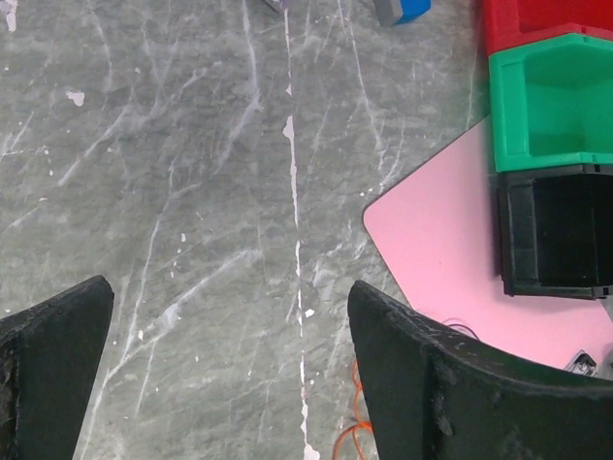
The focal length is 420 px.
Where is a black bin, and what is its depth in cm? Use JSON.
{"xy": [579, 209], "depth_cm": 47.9}
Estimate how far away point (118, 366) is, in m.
0.318
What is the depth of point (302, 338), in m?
0.366
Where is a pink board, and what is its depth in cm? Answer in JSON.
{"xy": [427, 222], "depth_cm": 41.2}
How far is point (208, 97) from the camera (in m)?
0.354
